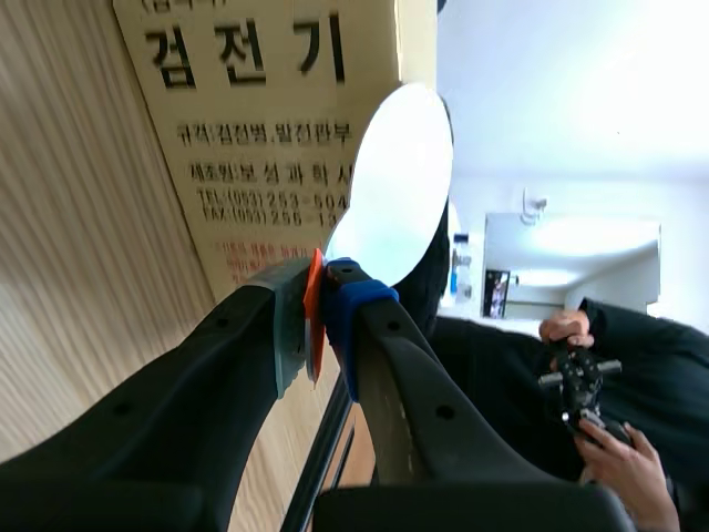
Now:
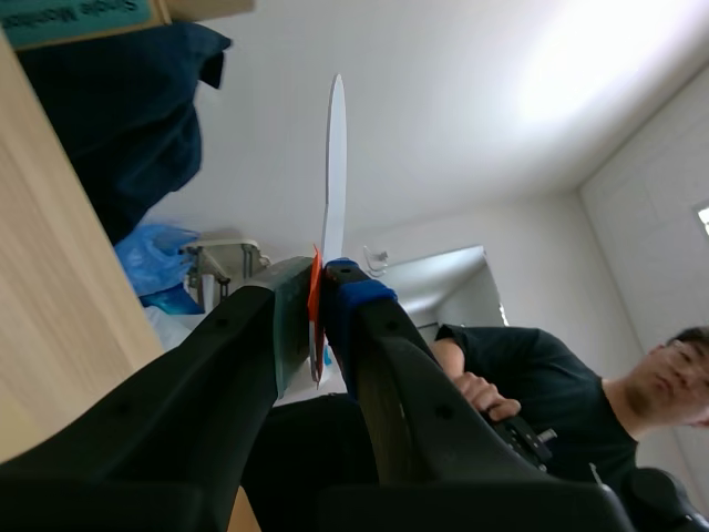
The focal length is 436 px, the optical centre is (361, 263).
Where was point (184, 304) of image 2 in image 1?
hidden
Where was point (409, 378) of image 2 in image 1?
on the gripper
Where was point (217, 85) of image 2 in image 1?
out of view
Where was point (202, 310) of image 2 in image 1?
hidden
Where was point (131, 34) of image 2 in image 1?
out of view
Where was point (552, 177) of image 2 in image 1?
out of view
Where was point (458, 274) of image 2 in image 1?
[617, 250]
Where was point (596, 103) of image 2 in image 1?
out of view
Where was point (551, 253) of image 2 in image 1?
out of view
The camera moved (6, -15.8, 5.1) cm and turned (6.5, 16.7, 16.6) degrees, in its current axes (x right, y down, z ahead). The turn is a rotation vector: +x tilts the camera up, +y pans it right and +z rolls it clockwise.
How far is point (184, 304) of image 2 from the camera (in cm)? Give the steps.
Same point in image 1: hidden, so can't triangulate
Depth by eye: about 223.5 cm
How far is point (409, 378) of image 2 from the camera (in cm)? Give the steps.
Same point in image 1: it moves with the camera, so can't triangulate
Depth by eye: about 7.3 cm
